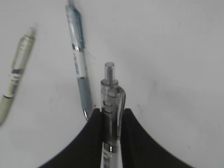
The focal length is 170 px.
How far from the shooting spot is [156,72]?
0.695ft

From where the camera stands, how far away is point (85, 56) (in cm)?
21.9

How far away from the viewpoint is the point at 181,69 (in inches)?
8.18

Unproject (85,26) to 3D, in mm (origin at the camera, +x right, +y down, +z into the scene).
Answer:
(-34, -64, 214)

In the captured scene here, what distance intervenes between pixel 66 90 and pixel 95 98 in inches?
1.58

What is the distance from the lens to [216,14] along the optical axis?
7.69 inches

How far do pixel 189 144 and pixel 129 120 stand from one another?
0.16 metres

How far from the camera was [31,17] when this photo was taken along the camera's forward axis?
0.719 feet

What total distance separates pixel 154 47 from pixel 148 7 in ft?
0.15

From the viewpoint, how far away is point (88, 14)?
0.21 m

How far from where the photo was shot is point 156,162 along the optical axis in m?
0.06

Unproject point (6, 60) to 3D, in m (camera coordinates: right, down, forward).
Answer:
(-0.142, -0.023, 0.232)

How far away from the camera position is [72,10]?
205mm

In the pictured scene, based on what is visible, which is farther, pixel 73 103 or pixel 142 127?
pixel 73 103

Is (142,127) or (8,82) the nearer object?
(142,127)

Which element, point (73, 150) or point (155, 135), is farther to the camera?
point (155, 135)

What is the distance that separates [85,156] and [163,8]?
187 millimetres
